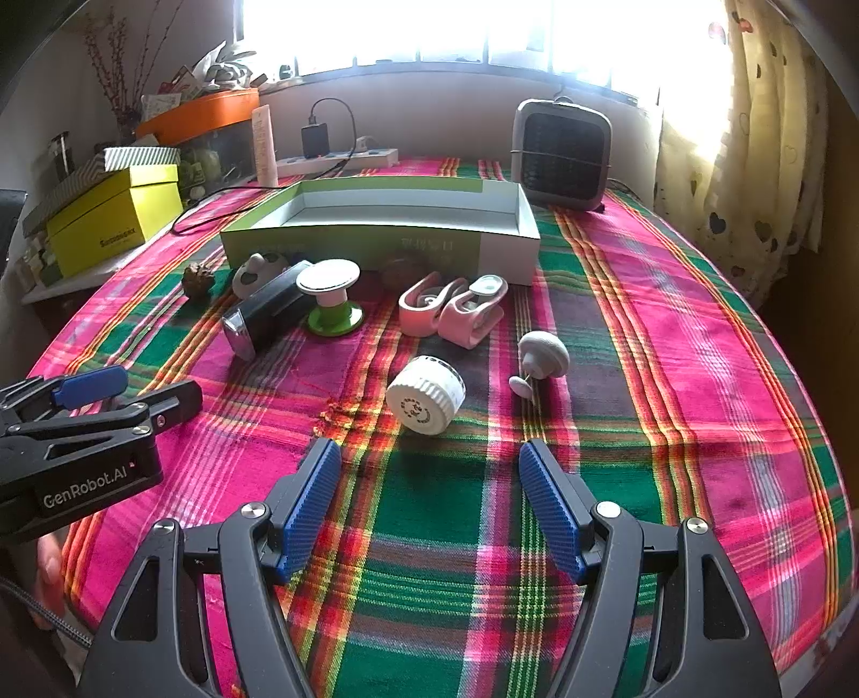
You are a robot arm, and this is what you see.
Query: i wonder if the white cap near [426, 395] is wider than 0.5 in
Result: yes
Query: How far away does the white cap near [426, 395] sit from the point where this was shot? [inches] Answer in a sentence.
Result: The white cap near [426, 395] has a depth from the camera of 4.6 in.
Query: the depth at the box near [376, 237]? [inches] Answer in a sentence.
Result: The camera sees the box near [376, 237] at a depth of 7.9 in.
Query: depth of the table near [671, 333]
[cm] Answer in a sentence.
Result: The table near [671, 333] sits 17.9 cm from the camera.
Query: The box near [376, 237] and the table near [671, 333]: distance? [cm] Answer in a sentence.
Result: The direct distance between the box near [376, 237] and the table near [671, 333] works out to 21.0 cm.
